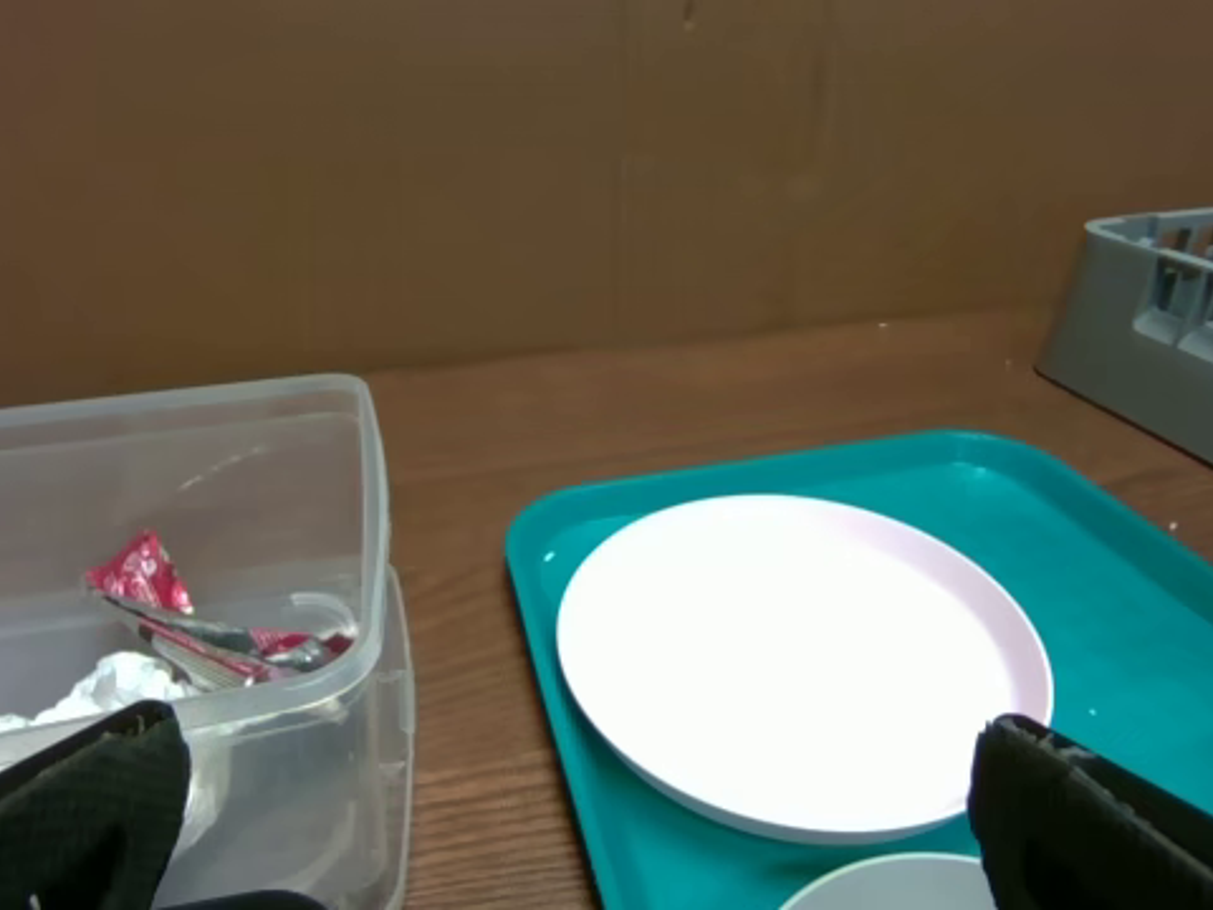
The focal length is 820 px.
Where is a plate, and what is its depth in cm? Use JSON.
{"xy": [797, 653], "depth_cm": 33.7}
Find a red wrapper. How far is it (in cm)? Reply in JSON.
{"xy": [135, 577], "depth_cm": 32.7}
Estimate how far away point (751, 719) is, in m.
0.307
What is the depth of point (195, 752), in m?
0.189
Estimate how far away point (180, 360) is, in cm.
57.1
